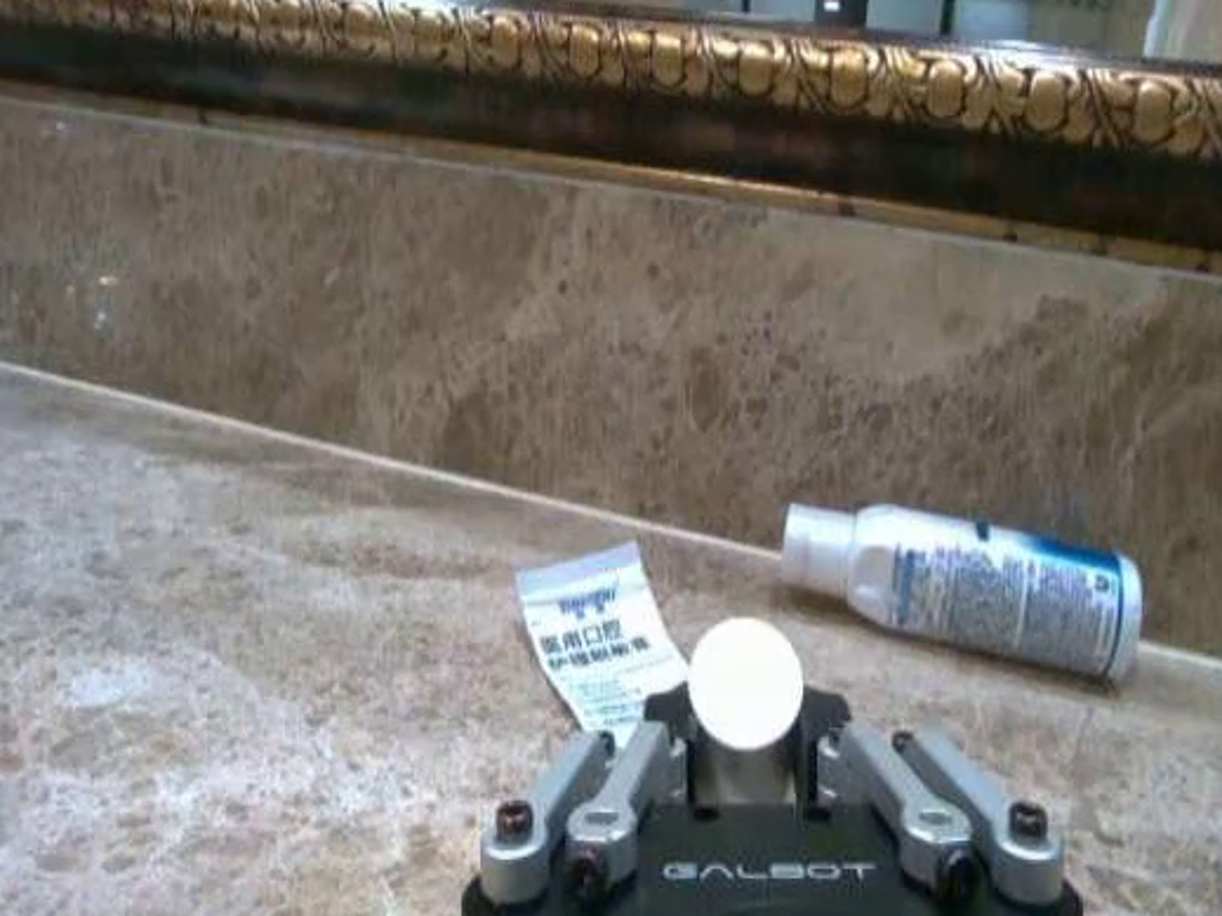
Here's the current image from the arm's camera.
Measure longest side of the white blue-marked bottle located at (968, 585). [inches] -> 5.5
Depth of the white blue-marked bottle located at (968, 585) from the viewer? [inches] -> 12.0
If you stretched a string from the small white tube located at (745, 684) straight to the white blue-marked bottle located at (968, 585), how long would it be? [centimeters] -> 14.7
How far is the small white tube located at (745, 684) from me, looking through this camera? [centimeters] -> 19.5
